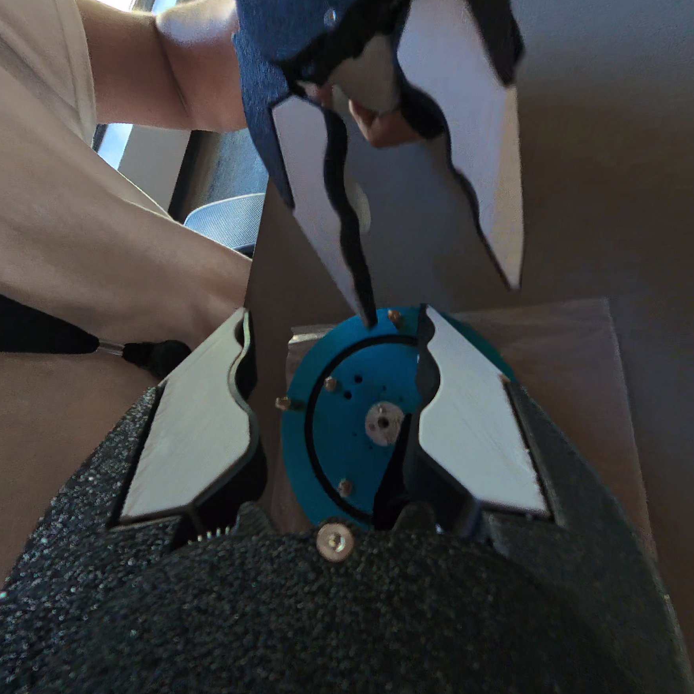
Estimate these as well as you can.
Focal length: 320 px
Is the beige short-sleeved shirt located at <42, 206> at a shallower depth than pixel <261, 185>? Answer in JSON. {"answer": true}
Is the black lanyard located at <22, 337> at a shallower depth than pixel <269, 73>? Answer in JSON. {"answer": false}
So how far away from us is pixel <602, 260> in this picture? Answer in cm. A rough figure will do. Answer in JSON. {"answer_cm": 16}
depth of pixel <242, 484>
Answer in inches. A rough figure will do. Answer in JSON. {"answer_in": 3}
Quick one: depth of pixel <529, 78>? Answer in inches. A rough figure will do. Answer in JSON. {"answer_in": 8}
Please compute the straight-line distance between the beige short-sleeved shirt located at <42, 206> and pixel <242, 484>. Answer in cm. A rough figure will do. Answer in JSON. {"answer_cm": 24}
